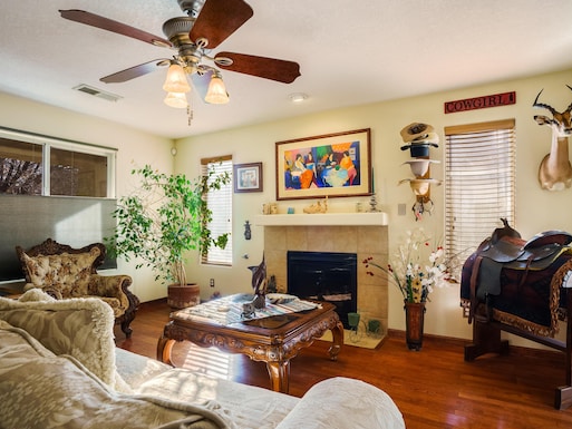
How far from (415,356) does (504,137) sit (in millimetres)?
2207

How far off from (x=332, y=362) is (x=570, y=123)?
2741 millimetres

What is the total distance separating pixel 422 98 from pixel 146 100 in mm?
2912

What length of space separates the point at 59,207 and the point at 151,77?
2.03 m

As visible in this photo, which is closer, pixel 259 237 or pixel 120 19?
pixel 120 19

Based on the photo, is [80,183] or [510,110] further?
[80,183]

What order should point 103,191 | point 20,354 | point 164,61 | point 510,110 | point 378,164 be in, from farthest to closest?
point 103,191, point 378,164, point 510,110, point 164,61, point 20,354

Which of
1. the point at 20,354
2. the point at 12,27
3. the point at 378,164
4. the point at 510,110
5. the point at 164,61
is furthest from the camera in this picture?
the point at 378,164

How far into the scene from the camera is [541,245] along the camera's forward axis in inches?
94.1

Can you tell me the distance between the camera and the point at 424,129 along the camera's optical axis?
3193 millimetres

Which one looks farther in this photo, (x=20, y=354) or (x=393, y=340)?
(x=393, y=340)

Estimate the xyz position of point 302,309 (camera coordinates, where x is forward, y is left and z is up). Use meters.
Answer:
(2.64, -0.13, -0.73)

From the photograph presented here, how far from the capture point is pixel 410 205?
3.55m

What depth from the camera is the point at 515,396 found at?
2.32m

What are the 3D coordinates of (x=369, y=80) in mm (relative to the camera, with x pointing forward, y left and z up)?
(3184, -779, 1242)

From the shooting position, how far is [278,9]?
213cm

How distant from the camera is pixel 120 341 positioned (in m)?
3.54

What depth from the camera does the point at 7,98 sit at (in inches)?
142

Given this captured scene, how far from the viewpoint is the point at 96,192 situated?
4.45m

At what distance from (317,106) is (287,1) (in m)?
1.89

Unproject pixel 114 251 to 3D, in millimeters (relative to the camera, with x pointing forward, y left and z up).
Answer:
(4413, 2183, -471)

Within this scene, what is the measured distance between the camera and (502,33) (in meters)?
2.36

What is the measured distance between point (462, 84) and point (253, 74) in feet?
7.23
